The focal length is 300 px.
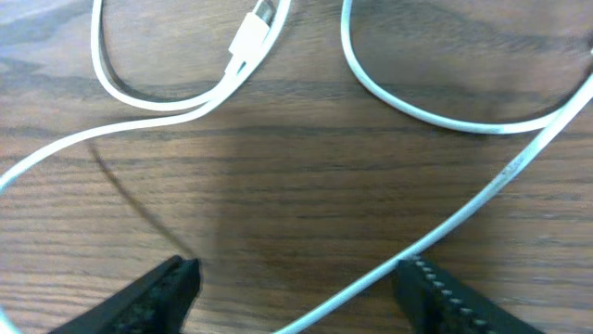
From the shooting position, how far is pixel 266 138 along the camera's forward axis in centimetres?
12.0

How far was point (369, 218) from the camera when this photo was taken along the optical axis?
4.15 inches

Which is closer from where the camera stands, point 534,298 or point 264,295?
point 534,298

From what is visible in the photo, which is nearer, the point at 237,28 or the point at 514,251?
the point at 514,251

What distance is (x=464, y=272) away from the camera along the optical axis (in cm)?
9.6

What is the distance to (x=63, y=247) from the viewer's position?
0.141 m

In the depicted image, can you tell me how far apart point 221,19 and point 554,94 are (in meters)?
0.128

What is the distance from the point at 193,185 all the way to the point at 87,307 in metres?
0.075

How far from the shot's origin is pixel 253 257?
11.5 cm

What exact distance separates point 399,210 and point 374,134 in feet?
0.091

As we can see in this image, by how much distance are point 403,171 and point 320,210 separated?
0.032 meters

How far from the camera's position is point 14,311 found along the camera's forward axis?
14.4 centimetres

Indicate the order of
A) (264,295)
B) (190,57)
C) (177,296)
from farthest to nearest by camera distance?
1. (190,57)
2. (264,295)
3. (177,296)

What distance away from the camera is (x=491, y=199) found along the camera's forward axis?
0.096 metres

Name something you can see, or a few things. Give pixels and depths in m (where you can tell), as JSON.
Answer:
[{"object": "table", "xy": [279, 186], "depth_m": 0.116}, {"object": "white cable", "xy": [505, 172]}]

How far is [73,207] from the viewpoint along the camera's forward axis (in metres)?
0.142

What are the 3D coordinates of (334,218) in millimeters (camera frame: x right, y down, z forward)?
(13, 18, 109)

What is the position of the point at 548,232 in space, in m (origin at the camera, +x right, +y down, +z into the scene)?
(0.076, 0.020, 0.091)
